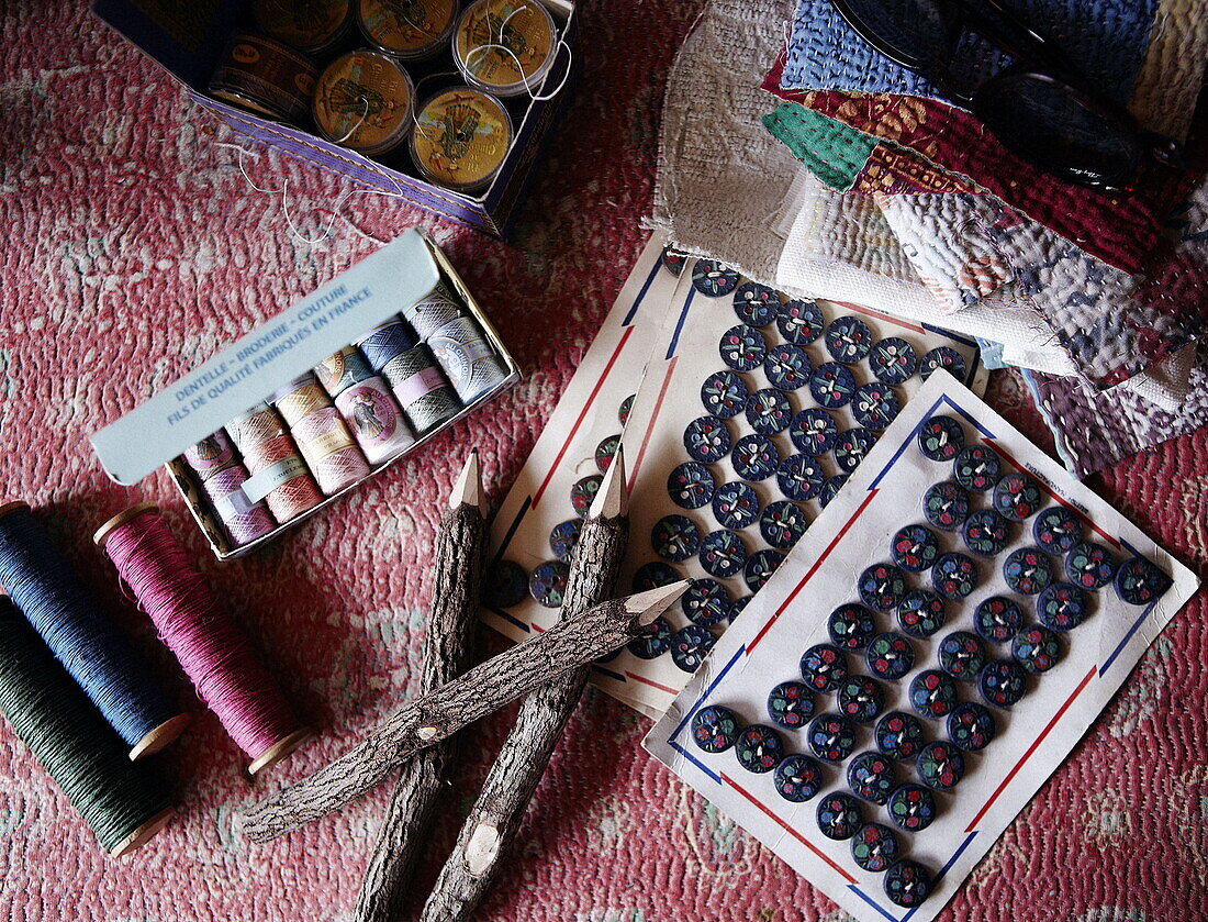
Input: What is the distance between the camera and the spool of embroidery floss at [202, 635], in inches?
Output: Approximately 12.6 inches
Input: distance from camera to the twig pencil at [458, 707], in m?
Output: Approximately 0.309 meters
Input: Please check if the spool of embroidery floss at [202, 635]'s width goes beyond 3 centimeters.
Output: No
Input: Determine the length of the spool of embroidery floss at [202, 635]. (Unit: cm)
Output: Approximately 7.9 centimeters
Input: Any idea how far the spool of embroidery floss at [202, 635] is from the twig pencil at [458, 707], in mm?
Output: Approximately 73 millimeters
